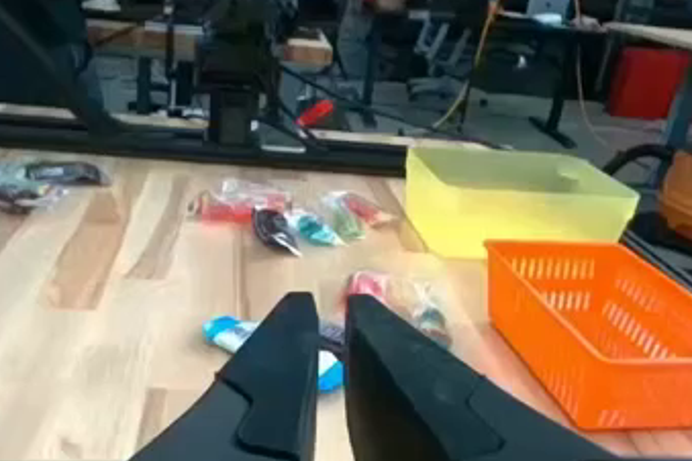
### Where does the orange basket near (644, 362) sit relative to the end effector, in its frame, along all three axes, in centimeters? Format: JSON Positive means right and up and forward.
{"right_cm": 17.7, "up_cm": -13.4, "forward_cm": 20.1}

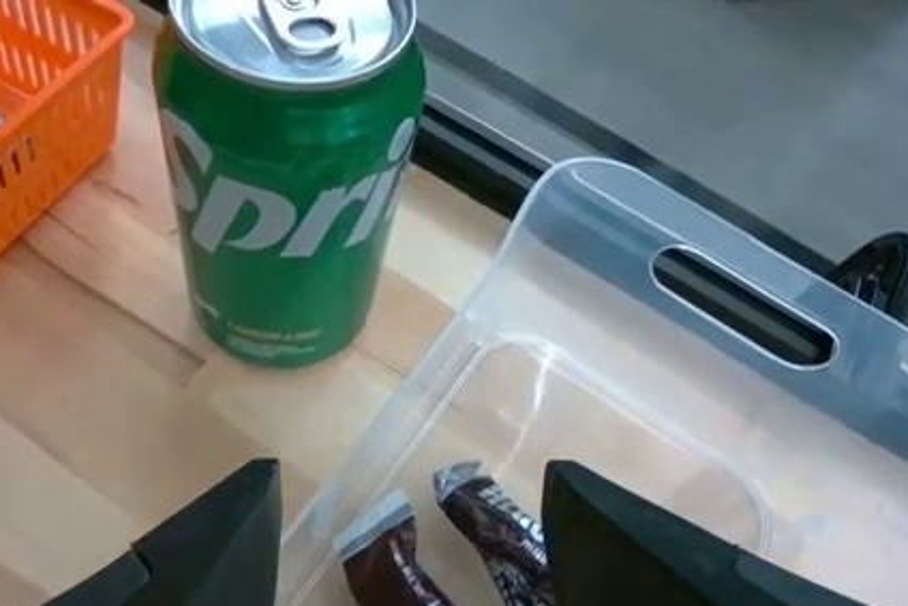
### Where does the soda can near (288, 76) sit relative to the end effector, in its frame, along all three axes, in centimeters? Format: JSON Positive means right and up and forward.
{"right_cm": -2.6, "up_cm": 6.4, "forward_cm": 5.8}

